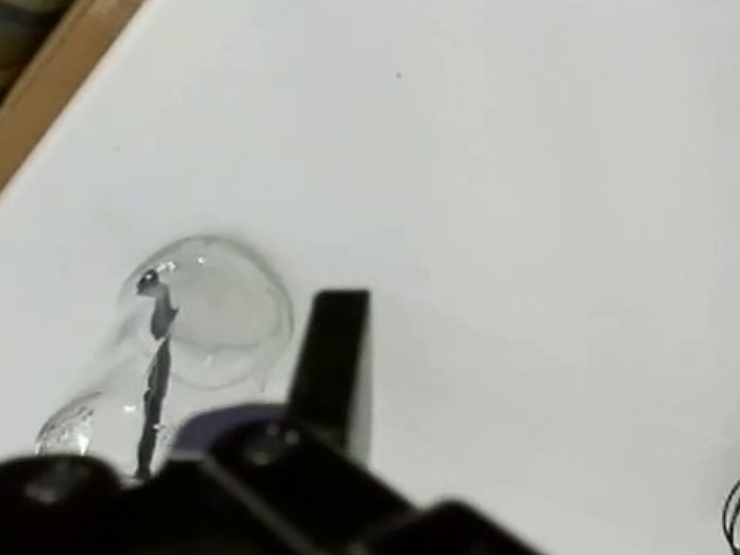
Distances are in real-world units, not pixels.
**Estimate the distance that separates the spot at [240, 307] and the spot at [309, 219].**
The 3D distance between the spot at [240, 307] and the spot at [309, 219] comes to 6.7 cm.

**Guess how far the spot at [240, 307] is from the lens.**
From where the picture was taken, the spot at [240, 307] is about 64.4 cm away.

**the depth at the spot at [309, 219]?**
The range from the camera to the spot at [309, 219] is 61.1 cm.

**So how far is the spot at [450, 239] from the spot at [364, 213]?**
From the spot at [450, 239] to the spot at [364, 213] it is 4.5 cm.

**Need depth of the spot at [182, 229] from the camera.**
The spot at [182, 229] has a depth from the camera of 62.7 cm.

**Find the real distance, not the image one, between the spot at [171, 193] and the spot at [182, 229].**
distance from the spot at [171, 193] to the spot at [182, 229] is roughly 2.1 cm

